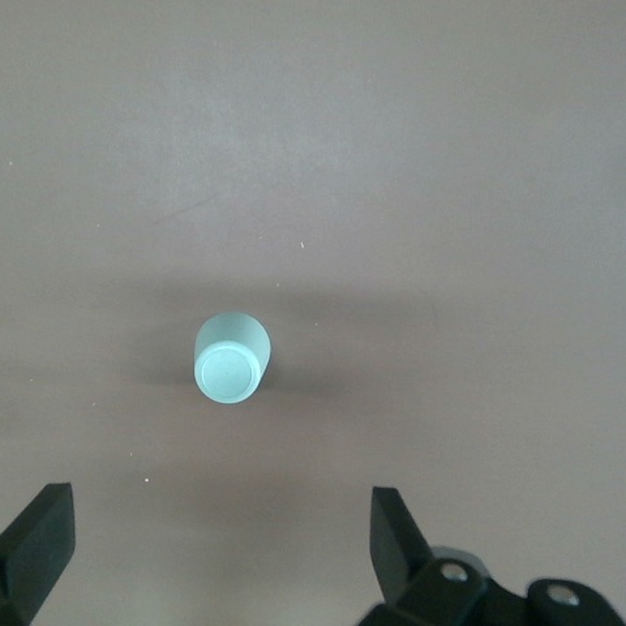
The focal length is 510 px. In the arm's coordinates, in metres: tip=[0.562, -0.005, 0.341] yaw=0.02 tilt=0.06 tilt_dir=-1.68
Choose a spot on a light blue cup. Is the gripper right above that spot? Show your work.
Light blue cup: at (234, 342)
Where the gripper would land: (249, 315)
Gap right in the picture ≈ -0.012 m
Gap up in the picture ≈ -0.010 m
Picture right, in the arm's axes = (cos(yaw), sin(yaw)) = (cos(0.02), sin(0.02)) = (1.000, 0.020)
Picture up, in the arm's axes = (-sin(yaw), cos(yaw)) = (-0.020, 1.000)
Move = gap right · picture right + gap up · picture up = -0.012 · (1.000, 0.020) + (-0.010) · (-0.020, 1.000) = (-0.012, -0.010) m
New position = tip + move = (0.562, -0.005) + (-0.012, -0.010) = (0.550, -0.015) m
Length of the move = √((-0.012)² + (-0.010)²) = 0.016 m
Lined up (within 0.02 m)? 0.016 < 0.02, so yes
